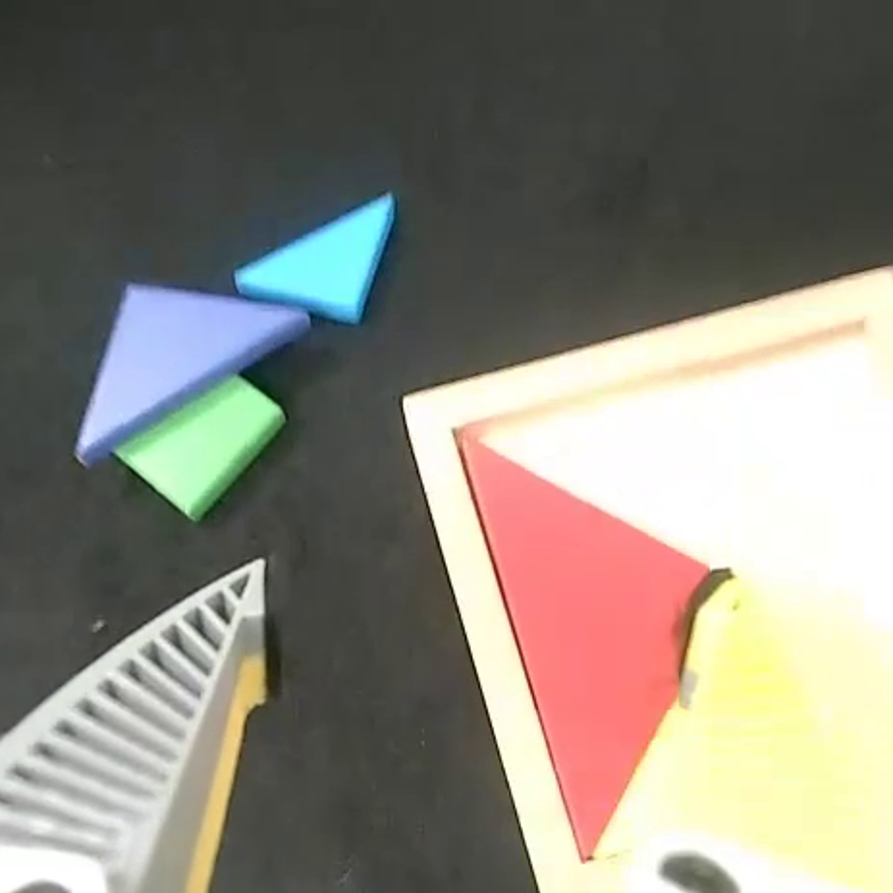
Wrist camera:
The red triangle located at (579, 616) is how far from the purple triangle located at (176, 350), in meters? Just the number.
0.111

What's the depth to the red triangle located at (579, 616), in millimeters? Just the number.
192

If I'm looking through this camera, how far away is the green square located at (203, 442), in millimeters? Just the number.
212

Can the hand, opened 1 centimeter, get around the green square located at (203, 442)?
no

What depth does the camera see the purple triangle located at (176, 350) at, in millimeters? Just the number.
212

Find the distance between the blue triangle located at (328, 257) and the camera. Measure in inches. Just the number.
8.8

